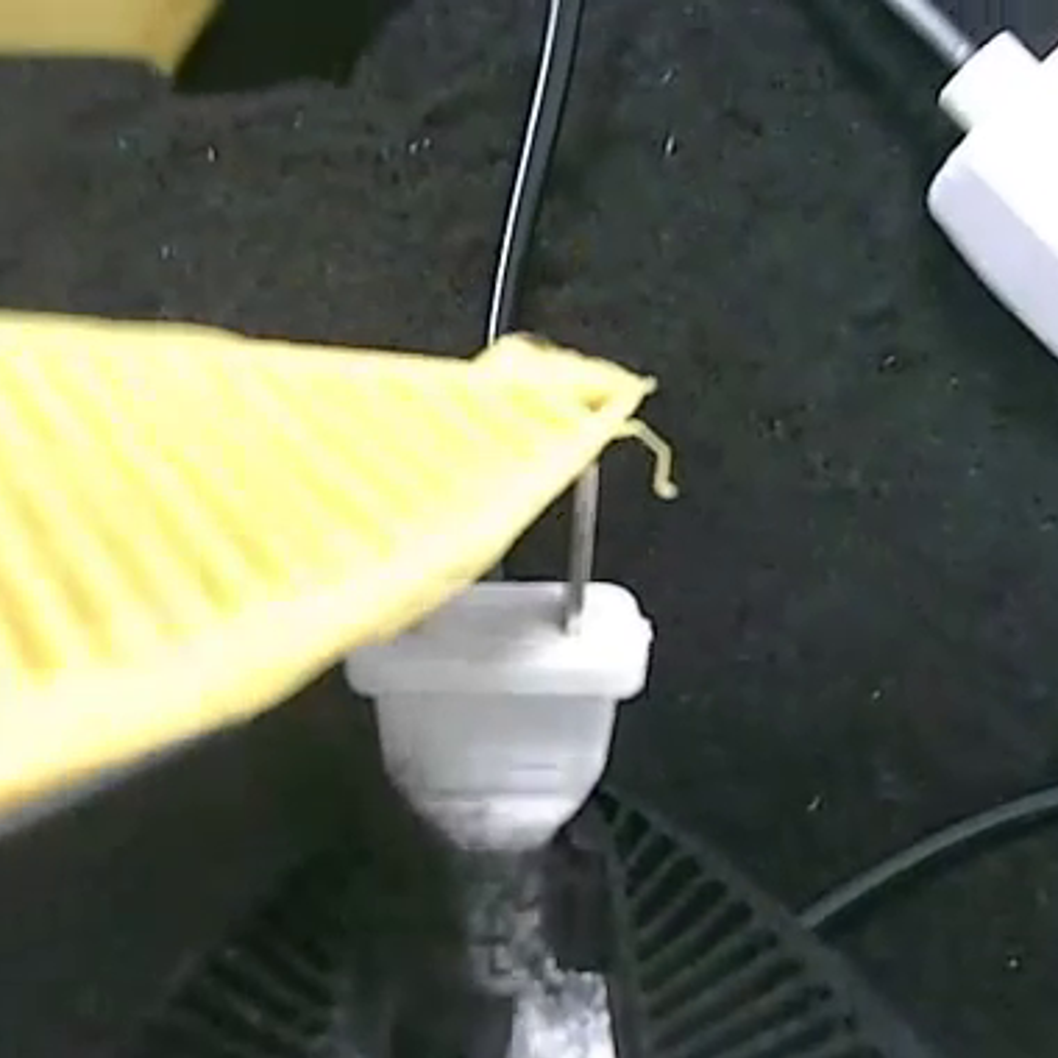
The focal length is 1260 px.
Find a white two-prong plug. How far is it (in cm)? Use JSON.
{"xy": [502, 708], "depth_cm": 11.3}
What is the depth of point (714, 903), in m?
0.108
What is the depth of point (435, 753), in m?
0.117
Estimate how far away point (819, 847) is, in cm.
17.6
